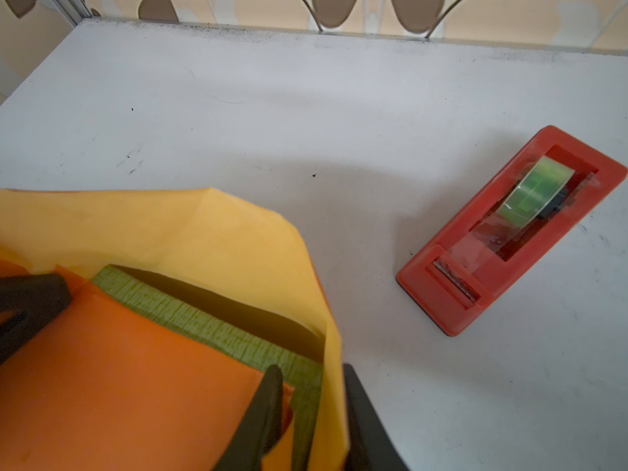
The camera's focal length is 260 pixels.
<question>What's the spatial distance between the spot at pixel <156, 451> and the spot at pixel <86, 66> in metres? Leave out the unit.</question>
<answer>0.575</answer>
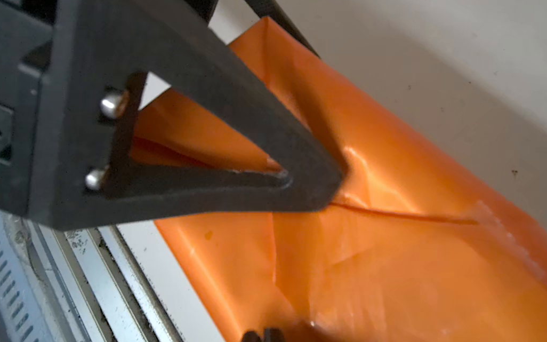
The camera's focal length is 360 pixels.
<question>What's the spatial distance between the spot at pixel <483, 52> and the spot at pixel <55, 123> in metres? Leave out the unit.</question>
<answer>0.228</answer>
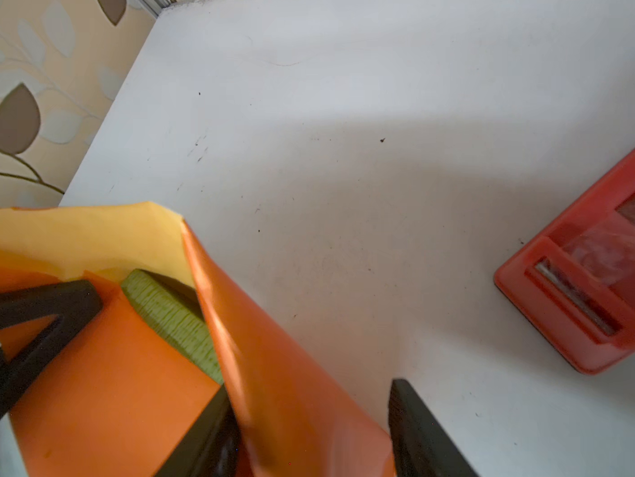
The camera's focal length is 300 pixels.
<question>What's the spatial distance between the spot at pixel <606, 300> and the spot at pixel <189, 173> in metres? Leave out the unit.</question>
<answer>0.378</answer>
